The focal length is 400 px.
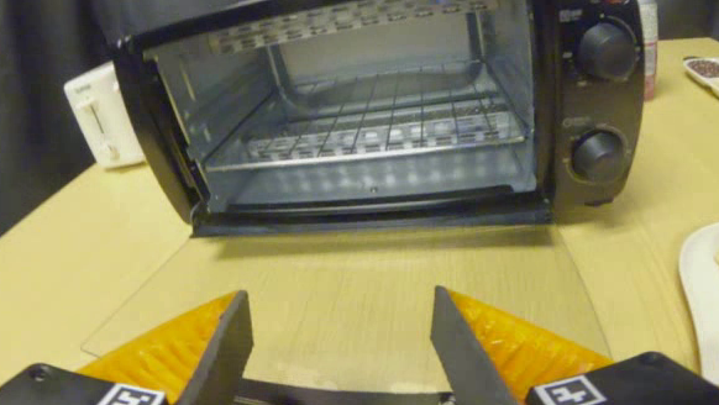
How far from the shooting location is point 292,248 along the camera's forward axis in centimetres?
31.6

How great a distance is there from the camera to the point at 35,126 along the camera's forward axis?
0.612m

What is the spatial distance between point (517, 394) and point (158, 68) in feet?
0.948

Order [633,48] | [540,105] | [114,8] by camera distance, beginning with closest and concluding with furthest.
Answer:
[633,48] < [540,105] < [114,8]

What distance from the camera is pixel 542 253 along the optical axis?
0.264 m

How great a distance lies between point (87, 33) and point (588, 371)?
1031mm

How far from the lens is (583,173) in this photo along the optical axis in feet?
0.779

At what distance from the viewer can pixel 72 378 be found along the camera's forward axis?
7.0 cm

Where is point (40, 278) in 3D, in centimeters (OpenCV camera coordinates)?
(-33.4, 11.2, 32.5)

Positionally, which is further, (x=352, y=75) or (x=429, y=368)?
(x=352, y=75)

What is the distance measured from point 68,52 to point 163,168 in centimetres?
69.5

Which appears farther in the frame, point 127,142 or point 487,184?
point 127,142

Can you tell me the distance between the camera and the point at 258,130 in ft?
1.257

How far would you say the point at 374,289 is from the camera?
0.875 ft

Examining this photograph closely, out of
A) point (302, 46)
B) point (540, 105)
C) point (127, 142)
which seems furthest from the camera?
point (127, 142)

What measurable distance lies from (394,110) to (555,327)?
28.1cm

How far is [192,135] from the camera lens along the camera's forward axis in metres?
0.288

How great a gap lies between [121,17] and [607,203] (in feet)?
3.342

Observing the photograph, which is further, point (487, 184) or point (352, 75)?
point (352, 75)

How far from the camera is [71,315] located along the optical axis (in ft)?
0.906

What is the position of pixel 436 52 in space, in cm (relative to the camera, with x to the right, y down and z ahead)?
(8.9, -19.2, 42.2)

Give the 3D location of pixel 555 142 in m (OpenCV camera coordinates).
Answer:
(0.127, -0.040, 0.238)

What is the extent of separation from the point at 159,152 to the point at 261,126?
13.5 cm
